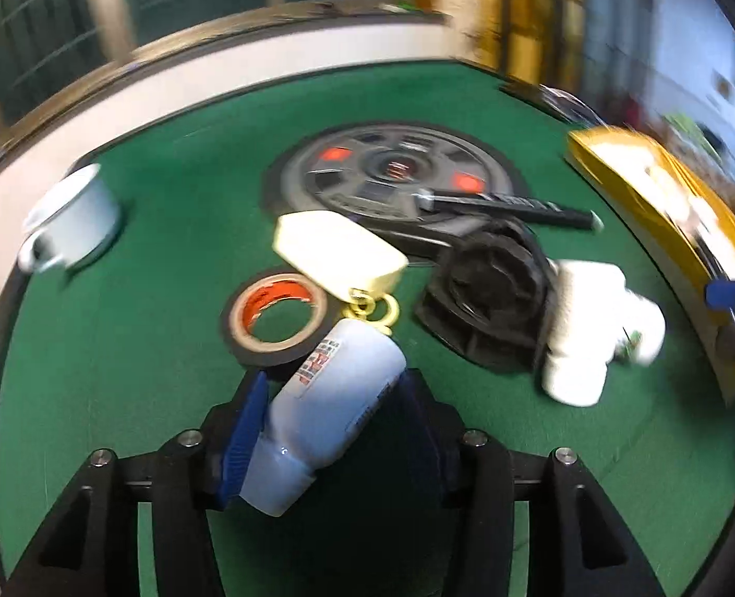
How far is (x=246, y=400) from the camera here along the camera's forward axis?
0.300ft

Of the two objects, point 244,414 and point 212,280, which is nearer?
point 244,414

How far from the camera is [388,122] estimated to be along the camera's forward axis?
1.066ft

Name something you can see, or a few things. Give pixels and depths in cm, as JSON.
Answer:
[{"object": "pale blue plastic bottle", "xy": [328, 410], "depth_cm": 10.5}]

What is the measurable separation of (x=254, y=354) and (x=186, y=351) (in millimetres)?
52

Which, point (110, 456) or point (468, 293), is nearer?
point (110, 456)

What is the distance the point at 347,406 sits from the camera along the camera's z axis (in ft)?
0.353

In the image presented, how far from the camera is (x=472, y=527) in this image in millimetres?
50

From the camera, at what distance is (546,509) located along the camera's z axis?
0.058 metres

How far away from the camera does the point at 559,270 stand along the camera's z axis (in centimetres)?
11.3

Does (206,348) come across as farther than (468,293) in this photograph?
Yes

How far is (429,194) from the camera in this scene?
213mm

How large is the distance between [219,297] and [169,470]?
13.3 centimetres

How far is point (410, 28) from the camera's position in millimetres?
1053

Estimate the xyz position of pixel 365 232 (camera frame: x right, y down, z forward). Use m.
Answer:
(-0.001, -0.035, 0.167)

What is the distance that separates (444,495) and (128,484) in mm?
81

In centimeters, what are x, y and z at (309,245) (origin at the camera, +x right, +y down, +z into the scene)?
(-2.7, -2.5, 15.1)

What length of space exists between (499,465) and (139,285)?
232 millimetres
